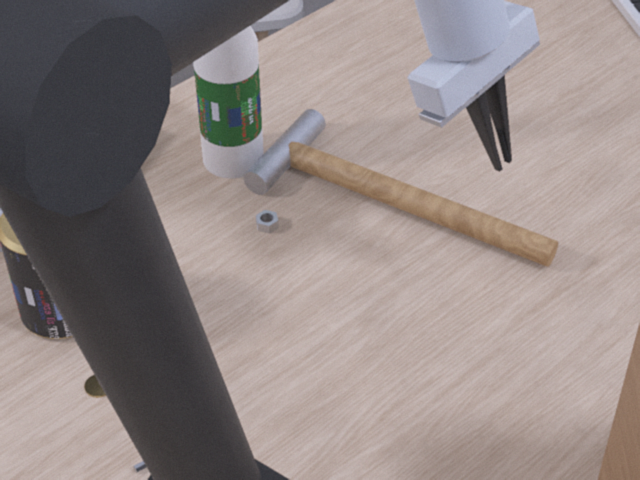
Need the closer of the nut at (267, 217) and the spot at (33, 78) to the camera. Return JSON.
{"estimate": "spot at (33, 78)"}
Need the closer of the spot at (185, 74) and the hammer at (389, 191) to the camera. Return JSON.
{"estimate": "hammer at (389, 191)"}
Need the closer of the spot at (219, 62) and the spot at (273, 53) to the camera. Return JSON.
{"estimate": "spot at (219, 62)"}
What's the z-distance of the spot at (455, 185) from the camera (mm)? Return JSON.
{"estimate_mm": 1179}
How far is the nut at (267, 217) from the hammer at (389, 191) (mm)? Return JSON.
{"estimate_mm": 116}
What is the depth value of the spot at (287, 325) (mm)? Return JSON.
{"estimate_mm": 1053}
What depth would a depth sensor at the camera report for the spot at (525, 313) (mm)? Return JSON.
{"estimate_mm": 1061}
